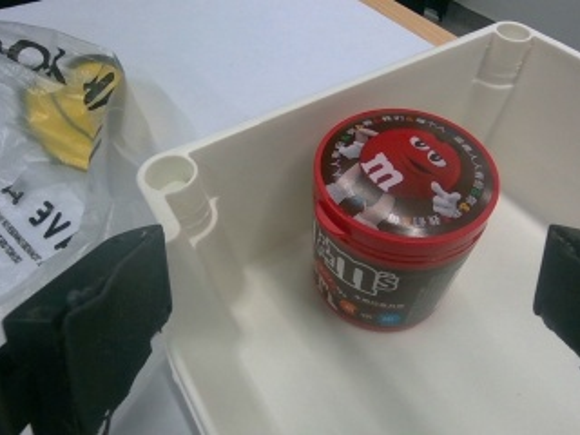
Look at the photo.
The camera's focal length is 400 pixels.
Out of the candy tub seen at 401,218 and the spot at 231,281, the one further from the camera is the spot at 231,281.
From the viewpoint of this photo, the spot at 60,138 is 0.256 m away.
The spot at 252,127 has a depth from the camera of 0.142 m.
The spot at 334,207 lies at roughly 0.126 m from the camera.
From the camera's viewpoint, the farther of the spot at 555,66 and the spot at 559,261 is the spot at 555,66.
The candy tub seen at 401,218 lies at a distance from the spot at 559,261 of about 0.049 m.
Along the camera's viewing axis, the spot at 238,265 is 0.187 m out.
